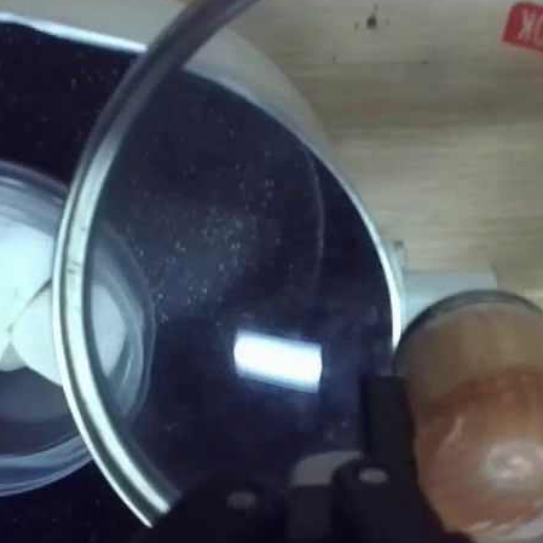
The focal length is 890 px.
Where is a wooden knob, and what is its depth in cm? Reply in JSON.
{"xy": [512, 408], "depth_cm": 14.6}
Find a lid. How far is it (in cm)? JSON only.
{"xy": [452, 184], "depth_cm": 30.3}
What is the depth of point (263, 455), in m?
0.205
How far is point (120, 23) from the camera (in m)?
0.198
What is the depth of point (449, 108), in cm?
28.8
